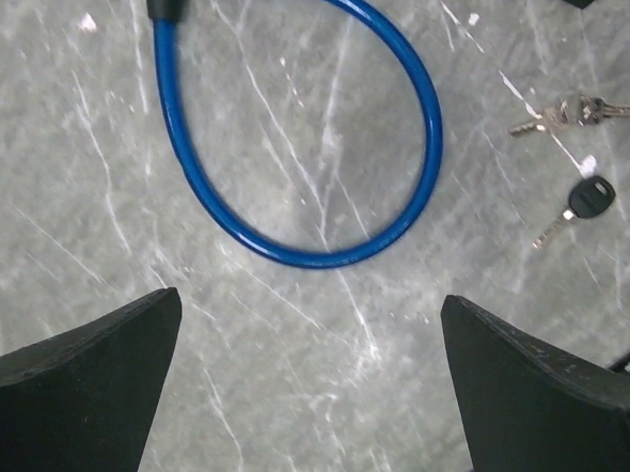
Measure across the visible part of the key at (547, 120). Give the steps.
Actual size ≈ 3.8 cm
Opposite edges: (515, 136), (568, 111)
Size in the image = √((568 - 515)² + (136 - 111)²) = 59 px
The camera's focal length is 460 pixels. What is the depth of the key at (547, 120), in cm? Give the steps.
Distance = focal length × actual size / size in the image = 460 × 3.8 / 59 = 29.6 cm
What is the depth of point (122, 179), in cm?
33.3
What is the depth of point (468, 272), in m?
0.333
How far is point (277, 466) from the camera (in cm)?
37.5
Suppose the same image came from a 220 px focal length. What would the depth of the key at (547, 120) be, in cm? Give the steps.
Distance = focal length × actual size / size in the image = 220 × 3.8 / 59 = 14.2 cm
